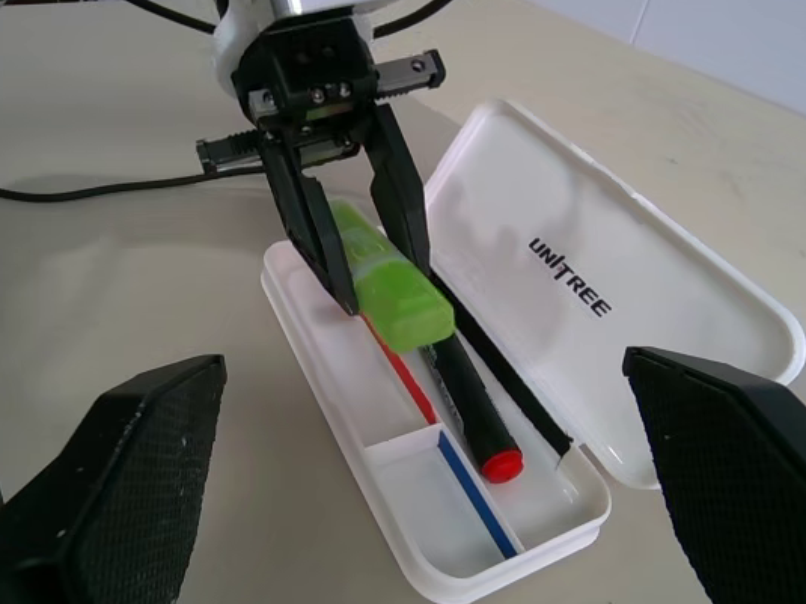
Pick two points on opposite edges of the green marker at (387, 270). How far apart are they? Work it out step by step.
Physical span: about 2.5 cm
Endpoints: (357, 298), (404, 256)
Span in the image = sqrt((404 - 357)^2 + (298 - 256)^2) = 63 px
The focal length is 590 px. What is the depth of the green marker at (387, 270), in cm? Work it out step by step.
Distance from the camera = focal length * physical span / span in the image = 590 * 2.5 / 63 = 23.4 cm
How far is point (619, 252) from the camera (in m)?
0.23
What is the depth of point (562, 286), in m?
0.25
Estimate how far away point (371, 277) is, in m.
0.22
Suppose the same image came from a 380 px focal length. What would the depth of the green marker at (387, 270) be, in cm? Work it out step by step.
Distance from the camera = focal length * physical span / span in the image = 380 * 2.5 / 63 = 15.1 cm
